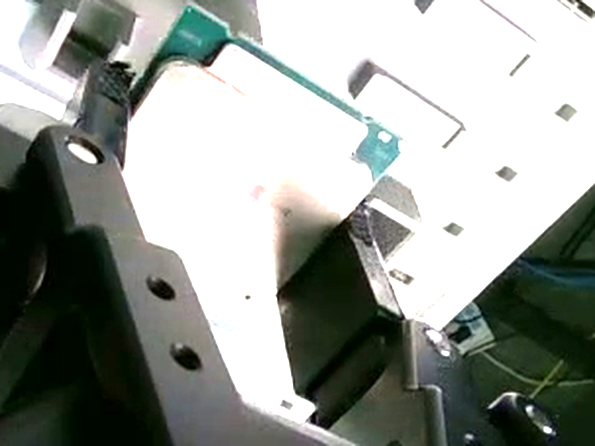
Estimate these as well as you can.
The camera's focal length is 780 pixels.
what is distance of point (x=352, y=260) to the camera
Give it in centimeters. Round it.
15

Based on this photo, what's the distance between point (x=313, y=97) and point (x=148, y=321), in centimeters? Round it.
7

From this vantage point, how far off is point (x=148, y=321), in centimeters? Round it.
8

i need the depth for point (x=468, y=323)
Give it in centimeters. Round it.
156

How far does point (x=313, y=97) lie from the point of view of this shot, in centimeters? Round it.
14

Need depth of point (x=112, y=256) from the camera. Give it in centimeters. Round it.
9

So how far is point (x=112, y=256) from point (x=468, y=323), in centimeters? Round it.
152

